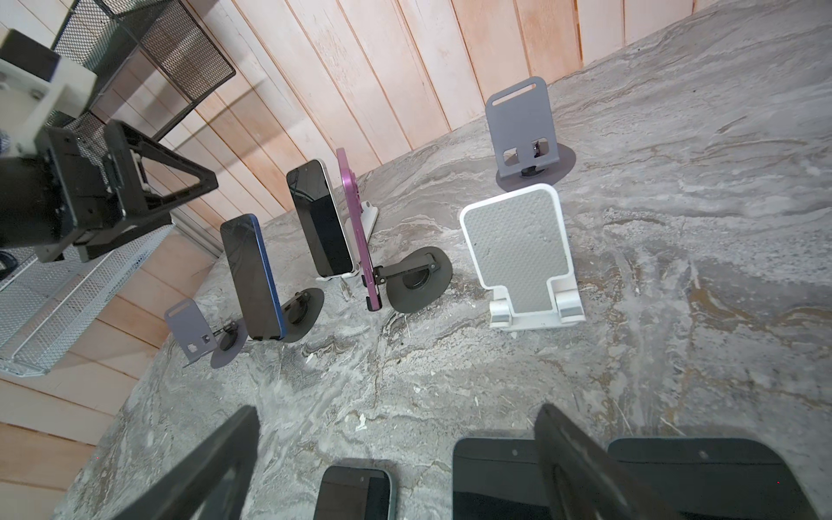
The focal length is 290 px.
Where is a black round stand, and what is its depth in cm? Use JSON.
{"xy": [414, 289], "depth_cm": 33.0}
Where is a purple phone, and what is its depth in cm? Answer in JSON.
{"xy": [348, 177], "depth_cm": 22.3}
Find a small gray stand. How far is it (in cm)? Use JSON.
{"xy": [533, 159], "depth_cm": 30.1}
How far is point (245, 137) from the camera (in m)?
0.59
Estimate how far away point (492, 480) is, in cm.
18.4
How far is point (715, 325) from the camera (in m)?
0.18
